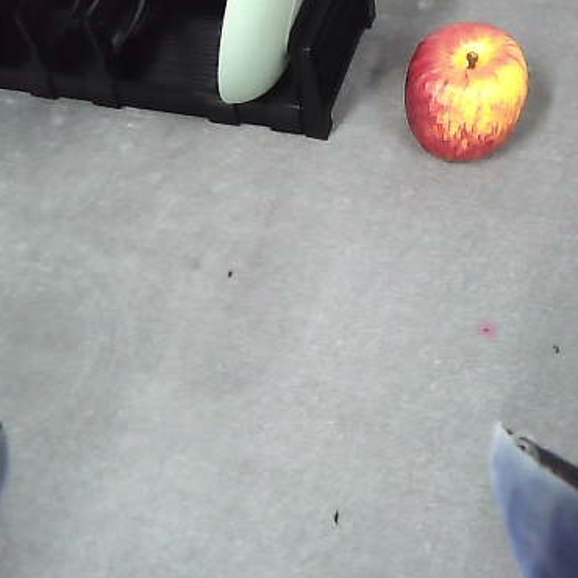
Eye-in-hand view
Vertically, in the gripper's view, how far is the apple at (466,78) from the jaws' center line in millimetres? A rough figure will do.
In tool coordinates, the vertical delta from the gripper's pointing axis to the apple at (466,78) is 48mm up.
How far is the apple at (466,78) displaced sideways from the gripper fingers in millimetres? A rough figure will do.
Centering the tool tip on the apple at (466,78) calls for a sideways translation of 113mm right.
For this image, determine the depth of the apple at (466,78). (in millimetres) A rough figure will do.
The apple at (466,78) has a depth from the camera of 396mm.
